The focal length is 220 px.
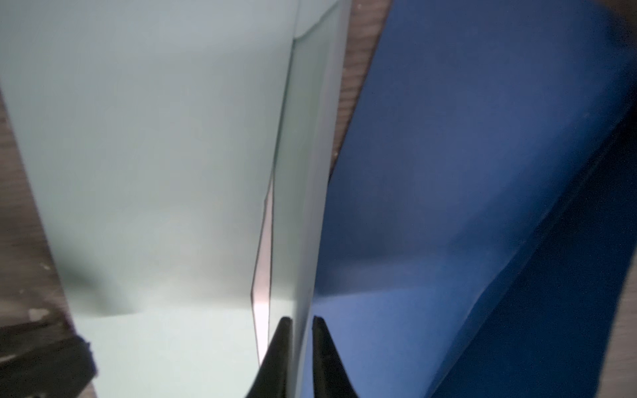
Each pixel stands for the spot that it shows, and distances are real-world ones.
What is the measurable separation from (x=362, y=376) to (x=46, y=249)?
15.6 centimetres

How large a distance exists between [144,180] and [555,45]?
0.144 metres

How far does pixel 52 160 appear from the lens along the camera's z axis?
0.076 meters

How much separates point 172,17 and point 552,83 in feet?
0.405

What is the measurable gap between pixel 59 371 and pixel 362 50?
0.143m

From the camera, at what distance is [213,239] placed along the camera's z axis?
89 mm

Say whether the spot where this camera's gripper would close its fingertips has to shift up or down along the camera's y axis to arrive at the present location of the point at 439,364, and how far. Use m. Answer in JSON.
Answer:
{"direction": "down", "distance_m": 0.033}

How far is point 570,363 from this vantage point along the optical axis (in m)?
0.079

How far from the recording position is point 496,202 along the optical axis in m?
0.090

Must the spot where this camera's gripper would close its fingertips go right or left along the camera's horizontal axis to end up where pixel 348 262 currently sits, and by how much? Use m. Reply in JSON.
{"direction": "right", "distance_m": 0.018}

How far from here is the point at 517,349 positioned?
0.095 m

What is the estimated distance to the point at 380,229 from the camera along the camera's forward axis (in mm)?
94

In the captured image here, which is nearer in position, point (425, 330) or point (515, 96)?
point (515, 96)

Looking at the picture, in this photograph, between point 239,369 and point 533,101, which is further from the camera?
point 239,369

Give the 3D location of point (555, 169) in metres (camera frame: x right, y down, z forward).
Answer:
(0.096, -0.011, 0.086)

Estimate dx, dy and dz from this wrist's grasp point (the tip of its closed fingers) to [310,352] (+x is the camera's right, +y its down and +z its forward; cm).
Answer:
(0.2, 2.5, 2.5)

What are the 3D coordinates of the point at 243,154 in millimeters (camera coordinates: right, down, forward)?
(-22, -15, 78)

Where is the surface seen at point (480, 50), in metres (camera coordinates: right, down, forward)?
(0.056, -0.045, 0.072)

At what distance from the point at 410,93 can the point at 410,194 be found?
3.5cm

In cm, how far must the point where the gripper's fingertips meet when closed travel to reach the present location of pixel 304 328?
0.6

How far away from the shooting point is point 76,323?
10.0 centimetres

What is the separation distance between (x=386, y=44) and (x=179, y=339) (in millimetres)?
144

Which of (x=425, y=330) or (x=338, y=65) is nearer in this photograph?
(x=338, y=65)

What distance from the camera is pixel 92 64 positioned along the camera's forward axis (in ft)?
0.220

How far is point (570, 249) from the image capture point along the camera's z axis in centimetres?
8.7
